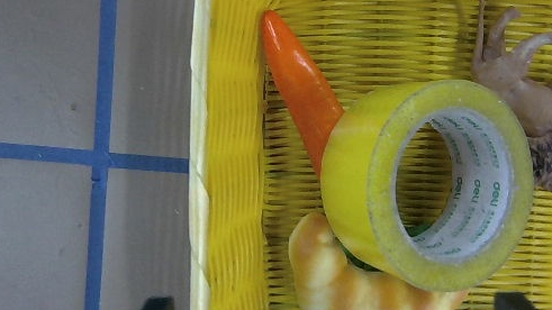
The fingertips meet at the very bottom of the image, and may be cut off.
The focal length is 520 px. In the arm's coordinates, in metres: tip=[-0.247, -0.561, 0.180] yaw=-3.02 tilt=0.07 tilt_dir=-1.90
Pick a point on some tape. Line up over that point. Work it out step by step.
Tape: at (478, 229)
Spot straight below the gripper: (303, 194)
Error right in the picture ≈ 0.096 m
Error up in the picture ≈ -0.014 m
Picture right, in the arm's axes = (cos(yaw), sin(yaw)) = (cos(-3.02), sin(-3.02)) = (-0.993, -0.121)
Picture up, in the arm's axes = (-sin(yaw), cos(yaw)) = (0.121, -0.993)
Move = error right × picture right + error up × picture up = 0.096 × (-0.993, -0.121) + (-0.014) × (0.121, -0.993) = (-0.097, 0.002) m
Target = tip + move = (-0.247, -0.561) + (-0.097, 0.002) = (-0.344, -0.559) m
Length of the move = √((-0.097)² + 0.002²) = 0.097 m
Lined up before the move (within 0.02 m)? 0.097 ≥ 0.02, so no
